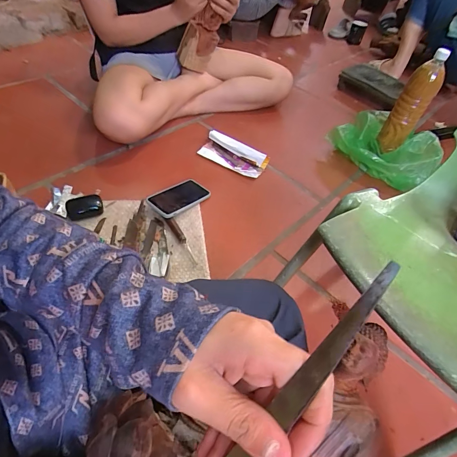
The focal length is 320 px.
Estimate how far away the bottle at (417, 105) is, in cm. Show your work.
Opposite edges: (448, 49), (380, 151)
Real size parallel to the image plane ≈ 33.4 cm
Size in pixels = √((448 − 380)² + (151 − 49)²) = 123 px
Depth = focal length × real size / size in pixels = 320 × 33.4 / 123 = 86.9 cm
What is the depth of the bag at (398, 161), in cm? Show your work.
Opposite edges: (336, 126), (430, 175)
Real size parallel to the image plane ≈ 31.9 cm
Size in pixels = √((430 − 336)² + (175 − 126)²) = 106 px
Depth = focal length × real size / size in pixels = 320 × 31.9 / 106 = 96.3 cm
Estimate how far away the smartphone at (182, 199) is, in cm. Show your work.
Opposite edges: (154, 209), (204, 188)
Real size parallel to the image plane ≈ 13.7 cm
Size in pixels = √((204 − 154)² + (209 − 188)²) = 54 px
Depth = focal length × real size / size in pixels = 320 × 13.7 / 54 = 81.2 cm
